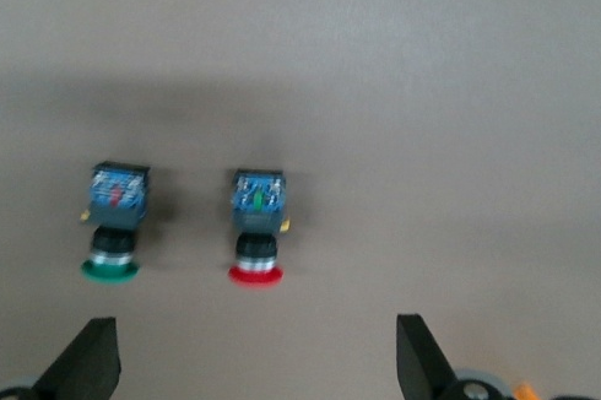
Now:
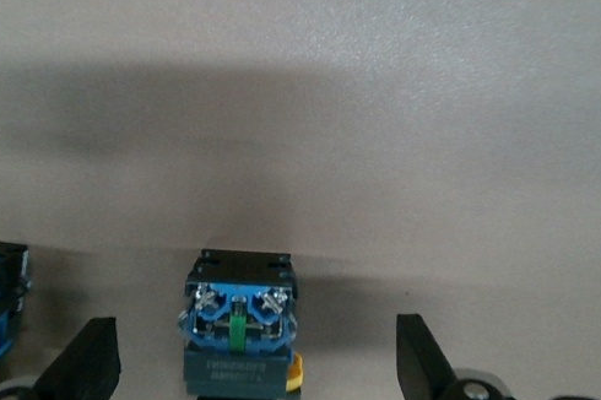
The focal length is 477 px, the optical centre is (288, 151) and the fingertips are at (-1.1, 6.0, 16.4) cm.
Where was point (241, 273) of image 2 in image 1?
[258, 173]
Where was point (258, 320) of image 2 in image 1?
[267, 196]
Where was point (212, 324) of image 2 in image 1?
[246, 198]
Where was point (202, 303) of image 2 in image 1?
[241, 188]
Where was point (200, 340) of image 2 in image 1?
[240, 205]
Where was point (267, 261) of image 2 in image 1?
[271, 172]
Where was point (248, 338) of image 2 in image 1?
[262, 204]
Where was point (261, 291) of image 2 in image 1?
[269, 182]
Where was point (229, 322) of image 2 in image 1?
[254, 196]
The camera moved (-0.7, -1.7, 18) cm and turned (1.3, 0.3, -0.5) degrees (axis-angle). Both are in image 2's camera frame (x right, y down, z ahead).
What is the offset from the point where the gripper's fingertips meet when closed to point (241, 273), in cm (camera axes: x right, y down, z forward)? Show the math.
In image 1: (258, 173)
Lens distortion: small
Corrected for the turn = (258, 173) rotated by (-1.3, -0.3, 0.5) degrees = (255, 184)
Shift in y = 184 - 273 = -89 px
Pixels from centre = 184 - 151 = 33 px
Depth = (focal length * move down - pixels from centre * move ahead) / shift = (477 * (-1.7) - 33 * 18) / (-89) = (-810.9 - 594) / (-89) = -1404.9 / (-89) = 15.8 cm
Right of the camera = (x - centre x) * depth / focal length = (241 - 288) * 15.8 / 477 = -1.6 cm
Down from the camera = (y - centre y) * depth / focal length = (273 - 151) * 15.8 / 477 = 4.0 cm
From the fingertips = (right, down, depth) - fingertips = (-1.6, 4.0, 15.8) - (-1.1, 6.0, 16.4) = (-0.5, -2.0, -0.6) cm
Between the fingers? no
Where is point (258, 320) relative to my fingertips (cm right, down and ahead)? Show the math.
In image 1: (267, 196)
Lens distortion: small
Corrected for the turn = (267, 196) rotated by (-1.3, -0.3, 0.5) degrees = (264, 207)
Shift in y = 207 - 320 = -113 px
Pixels from centre = 207 - 151 = 56 px
Depth = (focal length * move down - pixels from centre * move ahead) / shift = (477 * (-1.7) - 56 * 18) / (-113) = (-810.9 - 1008) / (-113) = -1818.9 / (-113) = 16.1 cm
Right of the camera = (x - centre x) * depth / focal length = (258 - 288) * 16.1 / 477 = -1.0 cm
Down from the camera = (y - centre y) * depth / focal length = (320 - 151) * 16.1 / 477 = 5.7 cm
From the fingertips = (right, down, depth) - fingertips = (-1.0, 5.7, 16.1) - (-1.1, 6.0, 16.4) = (0.1, -0.3, -0.3) cm
Between the fingers? yes
